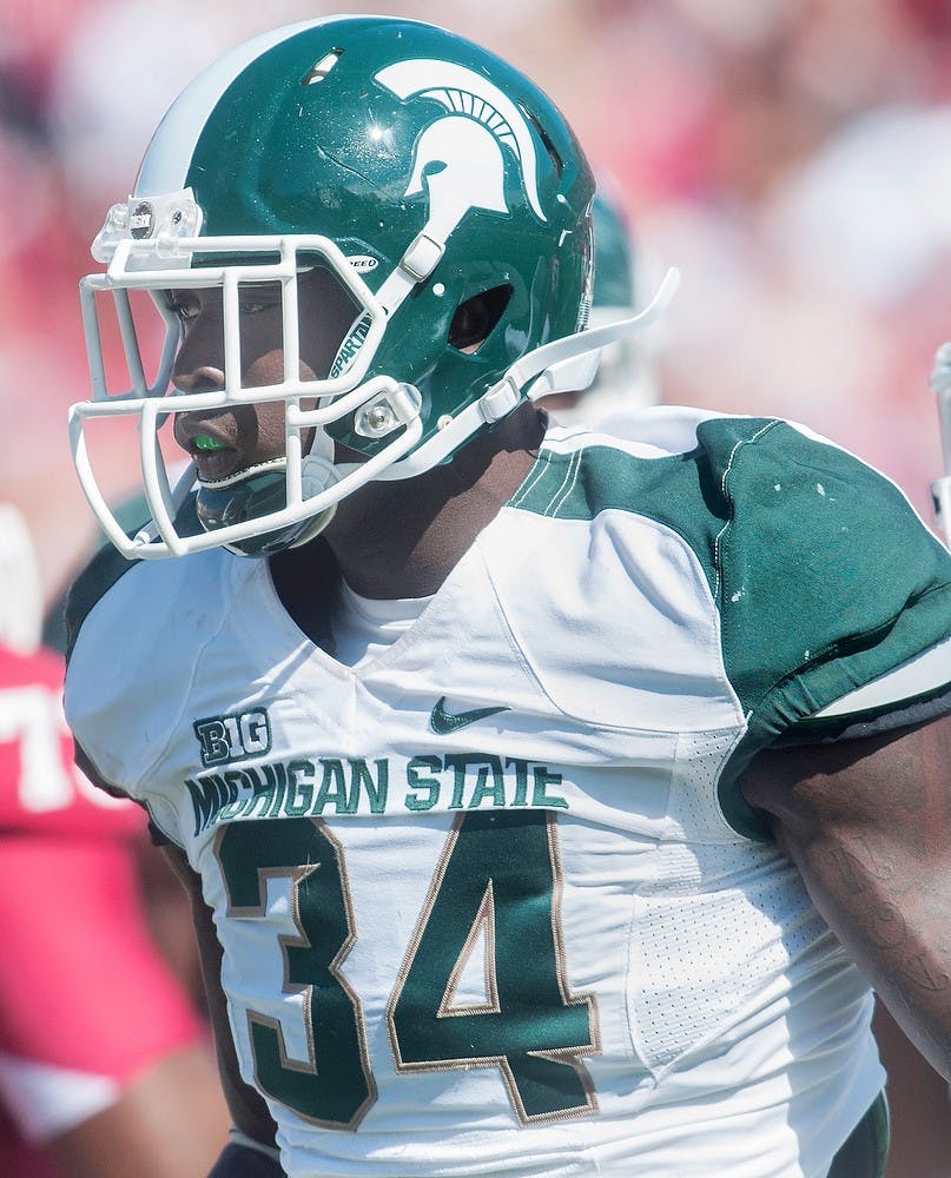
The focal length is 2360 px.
**Question:** In the real world, how wide is the green football helmet at <391, 247> (m)? A rough figure will do.
**Answer:** 0.3 m

